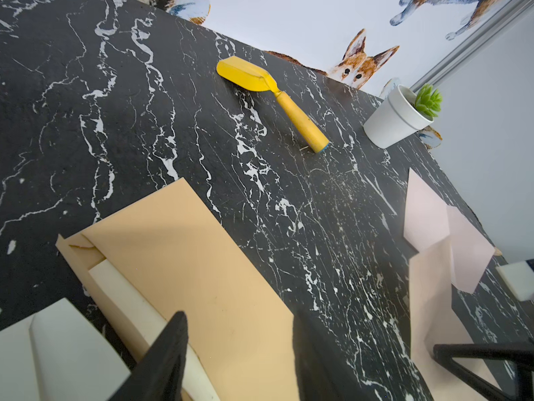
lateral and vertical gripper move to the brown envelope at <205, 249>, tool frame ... 31 millimetres left / 40 millimetres down.
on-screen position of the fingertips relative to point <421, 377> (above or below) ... Above.
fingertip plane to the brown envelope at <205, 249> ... 92 millimetres.
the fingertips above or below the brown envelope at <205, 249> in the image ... Below.
